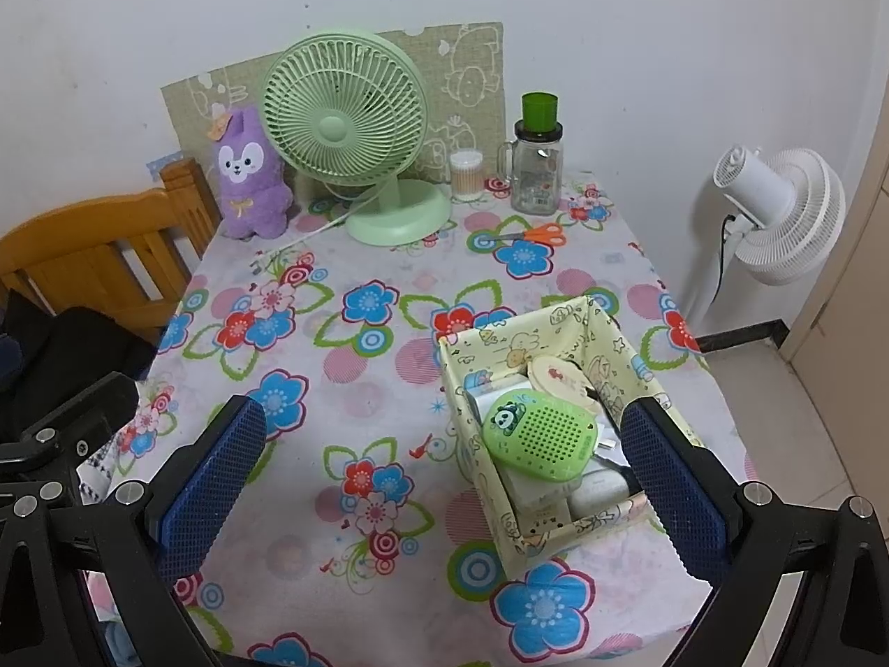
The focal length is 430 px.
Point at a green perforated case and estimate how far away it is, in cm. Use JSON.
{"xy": [540, 434], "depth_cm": 32.8}
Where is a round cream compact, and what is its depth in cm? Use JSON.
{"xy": [561, 378], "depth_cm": 39.4}
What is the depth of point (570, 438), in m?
0.322
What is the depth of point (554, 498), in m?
0.322
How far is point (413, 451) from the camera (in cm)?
40.1
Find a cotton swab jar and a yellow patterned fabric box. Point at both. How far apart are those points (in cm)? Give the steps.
Cotton swab jar: pixel (467, 174), depth ~ 69.4 cm
Yellow patterned fabric box: pixel (593, 338), depth ~ 38.7 cm
Offset in the image plane ~ 24.9 cm
Depth offset = 69.4 - 38.7 = 30.7 cm
Distance = sqrt(offset in the image plane**2 + depth offset**2) = sqrt(24.9**2 + 30.7**2) = 39.5 cm
